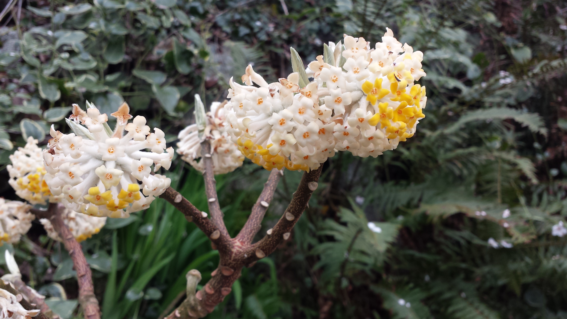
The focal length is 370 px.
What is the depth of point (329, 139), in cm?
11.3
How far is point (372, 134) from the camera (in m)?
0.112
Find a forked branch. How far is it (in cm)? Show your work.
Position in the image: (240, 242)
Edge pixels: (169, 317), (319, 169)
Apparent size = √((319 - 169)² + (317 - 169)²) = 211 px
True size ≈ 8.2 cm
Depth = focal length × true size / apparent size = 370 × 8.2 / 211 = 14.4 cm
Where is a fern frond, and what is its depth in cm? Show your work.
Position in the image: (501, 115)
Edge pixels: (447, 127), (542, 120)
Apparent size = √((542 - 447)² + (127 - 120)²) = 95 px
True size ≈ 9.9 cm
Depth = focal length × true size / apparent size = 370 × 9.9 / 95 = 38.6 cm
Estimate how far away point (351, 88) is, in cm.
11.4
